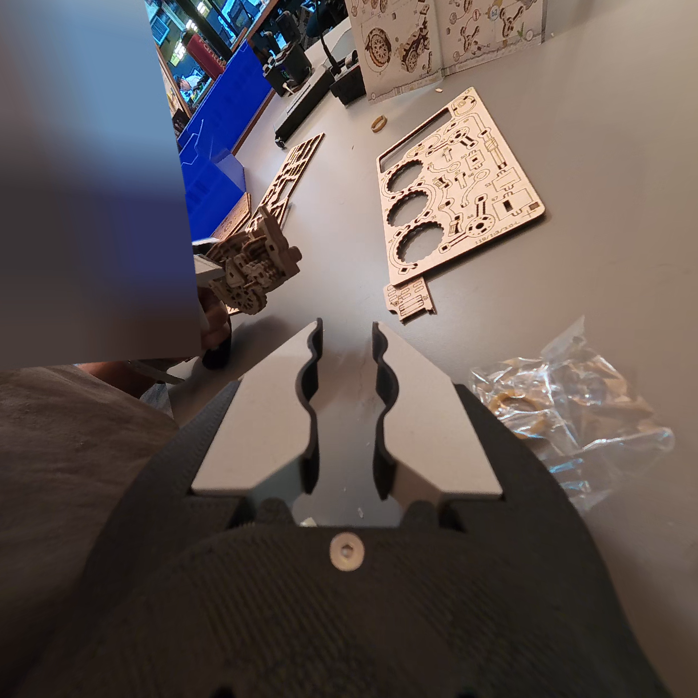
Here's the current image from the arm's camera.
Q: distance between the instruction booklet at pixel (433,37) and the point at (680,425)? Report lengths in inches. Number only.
13.1

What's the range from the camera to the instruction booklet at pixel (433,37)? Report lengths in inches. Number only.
9.9

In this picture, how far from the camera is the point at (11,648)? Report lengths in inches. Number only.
5.8

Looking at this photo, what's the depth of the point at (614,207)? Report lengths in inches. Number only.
5.2

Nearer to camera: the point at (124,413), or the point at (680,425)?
point at (680,425)

